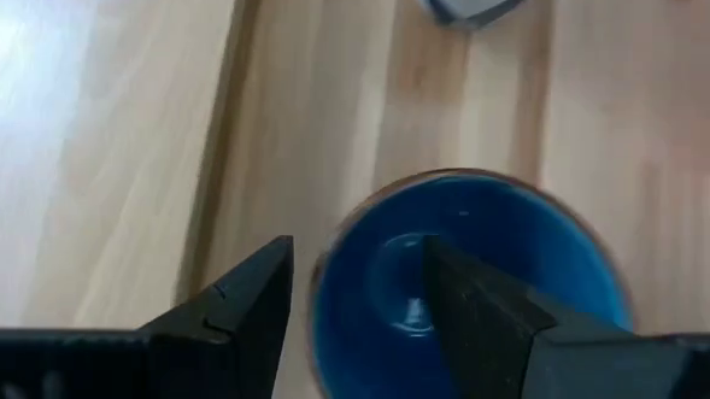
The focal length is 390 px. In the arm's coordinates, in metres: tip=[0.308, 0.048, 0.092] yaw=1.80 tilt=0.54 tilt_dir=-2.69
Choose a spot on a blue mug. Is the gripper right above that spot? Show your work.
Blue mug: pixel (374, 247)
Spot straight below the gripper: (370, 254)
Error right in the picture ≈ 0.002 m
Error up in the picture ≈ 0.003 m
Picture right, in the arm's axes = (cos(yaw), sin(yaw)) = (cos(1.80), sin(1.80)) = (-0.227, 0.974)
Picture up, in the arm's axes = (-sin(yaw), cos(yaw)) = (-0.974, -0.227)
Move = error right × picture right + error up × picture up = 0.002 × (-0.227, 0.974) + 0.003 × (-0.974, -0.227) = (-0.003, 0.001) m
Goal = tip + move = (0.308, 0.048) + (-0.003, 0.001) = (0.305, 0.049) m
Length of the move = √((-0.003)² + 0.001²) = 0.003 m
Lined up (within 0.02 m)? 0.003 < 0.02, so yes
